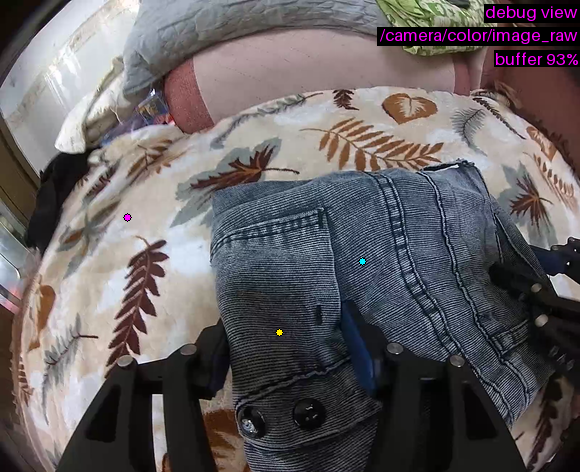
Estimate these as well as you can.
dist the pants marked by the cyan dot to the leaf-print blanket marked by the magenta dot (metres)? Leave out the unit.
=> 0.306
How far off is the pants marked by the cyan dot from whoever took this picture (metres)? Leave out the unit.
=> 0.114
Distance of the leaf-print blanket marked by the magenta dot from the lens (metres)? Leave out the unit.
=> 0.251
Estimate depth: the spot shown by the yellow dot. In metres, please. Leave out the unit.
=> 0.095
